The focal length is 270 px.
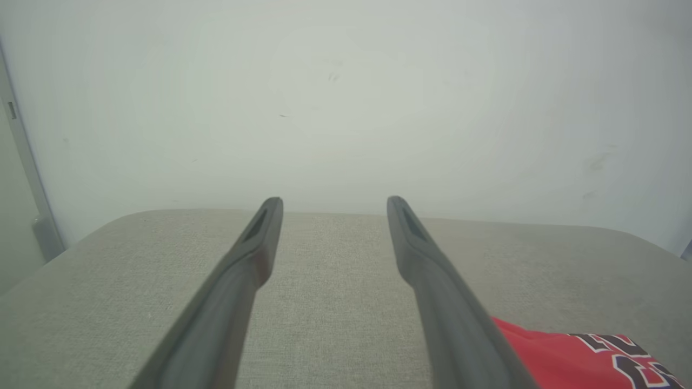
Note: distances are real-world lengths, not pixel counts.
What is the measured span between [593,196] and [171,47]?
1133mm

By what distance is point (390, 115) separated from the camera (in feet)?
2.009

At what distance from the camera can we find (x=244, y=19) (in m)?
0.535

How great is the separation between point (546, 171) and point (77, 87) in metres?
1.155

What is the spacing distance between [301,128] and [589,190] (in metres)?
0.806

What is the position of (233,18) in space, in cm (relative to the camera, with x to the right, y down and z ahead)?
(-22.7, -34.2, 53.2)

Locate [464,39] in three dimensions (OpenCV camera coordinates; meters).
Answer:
(0.260, -0.317, 0.567)

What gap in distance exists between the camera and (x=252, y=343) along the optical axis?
0.244 m

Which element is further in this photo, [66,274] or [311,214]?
[311,214]

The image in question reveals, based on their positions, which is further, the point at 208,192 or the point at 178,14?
the point at 208,192

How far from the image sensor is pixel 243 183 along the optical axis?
2.147 feet

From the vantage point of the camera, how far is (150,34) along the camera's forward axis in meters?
0.533

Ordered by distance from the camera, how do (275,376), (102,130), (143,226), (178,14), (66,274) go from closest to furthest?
(275,376)
(66,274)
(143,226)
(178,14)
(102,130)

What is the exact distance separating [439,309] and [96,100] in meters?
0.804

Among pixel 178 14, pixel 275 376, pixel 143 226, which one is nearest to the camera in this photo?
pixel 275 376

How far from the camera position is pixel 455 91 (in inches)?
23.73

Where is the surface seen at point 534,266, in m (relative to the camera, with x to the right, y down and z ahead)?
(0.283, 0.122, 0.387)

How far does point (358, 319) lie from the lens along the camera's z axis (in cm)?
28.0

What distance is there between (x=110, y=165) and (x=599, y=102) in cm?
121.6

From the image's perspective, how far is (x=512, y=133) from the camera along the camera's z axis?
64.6 cm

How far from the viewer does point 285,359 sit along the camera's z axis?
0.233 meters

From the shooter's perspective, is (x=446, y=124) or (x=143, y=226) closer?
(x=143, y=226)

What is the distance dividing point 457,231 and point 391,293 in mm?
224
